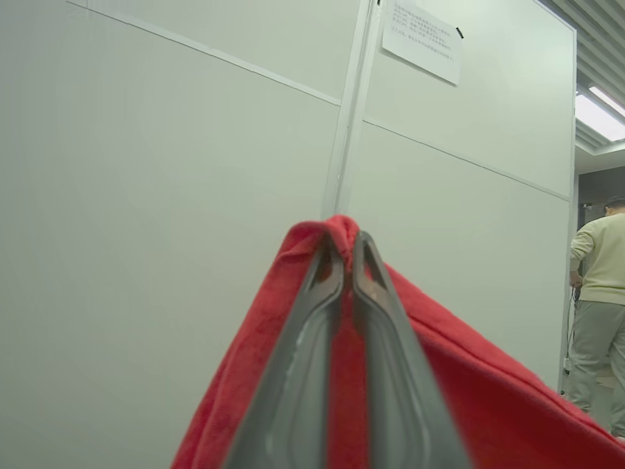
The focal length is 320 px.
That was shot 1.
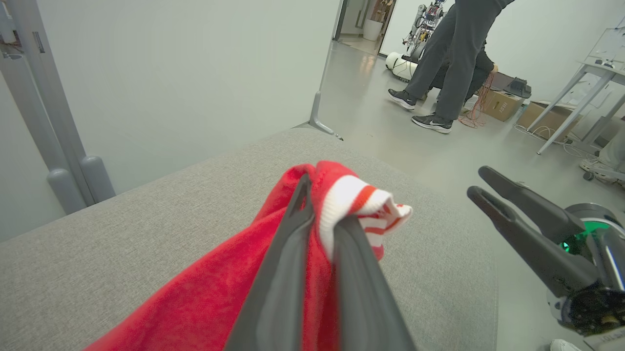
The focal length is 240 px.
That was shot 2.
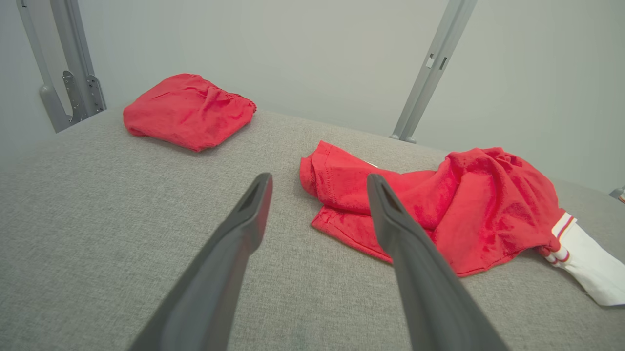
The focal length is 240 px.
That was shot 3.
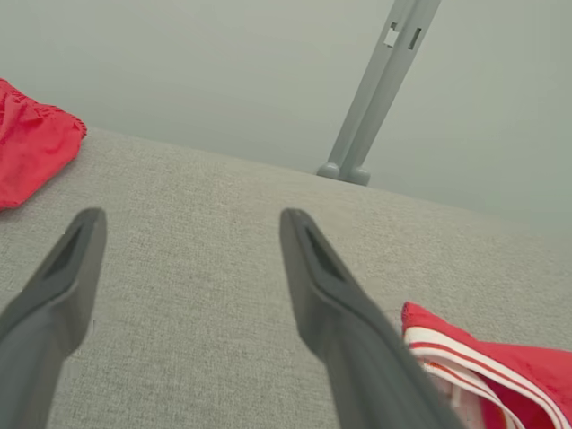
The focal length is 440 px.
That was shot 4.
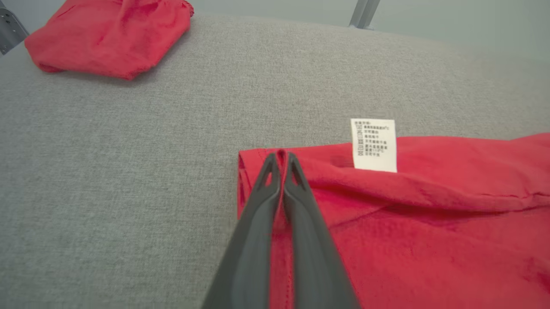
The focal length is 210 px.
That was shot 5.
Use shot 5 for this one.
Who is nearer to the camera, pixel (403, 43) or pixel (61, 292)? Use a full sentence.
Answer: Pixel (403, 43) and pixel (61, 292) differ in depth, and the closer of them is pixel (61, 292).
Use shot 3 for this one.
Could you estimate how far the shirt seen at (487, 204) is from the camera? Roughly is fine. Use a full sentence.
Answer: In camera coordinates, the shirt seen at (487, 204) has a depth of 0.27 meters.
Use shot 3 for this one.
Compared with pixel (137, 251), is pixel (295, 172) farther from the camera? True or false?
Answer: true
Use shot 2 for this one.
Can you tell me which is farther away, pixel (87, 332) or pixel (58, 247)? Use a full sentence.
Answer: In terms of distance to the camera, between pixel (87, 332) and pixel (58, 247) the larger belongs to pixel (58, 247).
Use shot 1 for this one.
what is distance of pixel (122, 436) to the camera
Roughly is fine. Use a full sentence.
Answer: Pixel (122, 436) lies at roughly 0.61 meters from the camera.
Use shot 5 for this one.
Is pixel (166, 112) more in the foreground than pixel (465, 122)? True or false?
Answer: true
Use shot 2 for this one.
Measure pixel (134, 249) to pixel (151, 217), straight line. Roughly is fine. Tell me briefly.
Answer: Straight-line distance, pixel (134, 249) to pixel (151, 217): 0.05 meters.
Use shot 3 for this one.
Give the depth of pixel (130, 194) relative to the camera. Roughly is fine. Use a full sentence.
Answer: From where the picture was taken, pixel (130, 194) is about 0.22 meters away.
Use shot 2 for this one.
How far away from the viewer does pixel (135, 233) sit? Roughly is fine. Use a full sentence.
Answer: The z-distance from the camera to pixel (135, 233) is 0.30 meters.
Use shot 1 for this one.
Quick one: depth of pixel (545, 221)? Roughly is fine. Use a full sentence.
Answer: From the look of it, pixel (545, 221) is 1.03 meters from the camera.
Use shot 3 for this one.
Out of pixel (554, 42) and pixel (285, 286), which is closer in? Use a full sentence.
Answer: Between pixel (285, 286) and pixel (554, 42), the nearer to the camera turns out to be pixel (285, 286).
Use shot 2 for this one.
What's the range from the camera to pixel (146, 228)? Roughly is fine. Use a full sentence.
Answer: The z-distance from the camera to pixel (146, 228) is 0.31 meters.
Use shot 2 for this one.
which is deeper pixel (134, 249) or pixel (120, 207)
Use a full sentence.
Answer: In terms of distance to the camera, between pixel (134, 249) and pixel (120, 207) the larger belongs to pixel (120, 207).
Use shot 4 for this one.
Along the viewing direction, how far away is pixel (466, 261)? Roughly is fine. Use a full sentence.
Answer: Looking through the camera, pixel (466, 261) is about 0.43 meters away.
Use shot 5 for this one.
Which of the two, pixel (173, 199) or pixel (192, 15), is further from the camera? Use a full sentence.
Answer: Of pixel (173, 199) and pixel (192, 15), the more remote from the camera is pixel (192, 15).
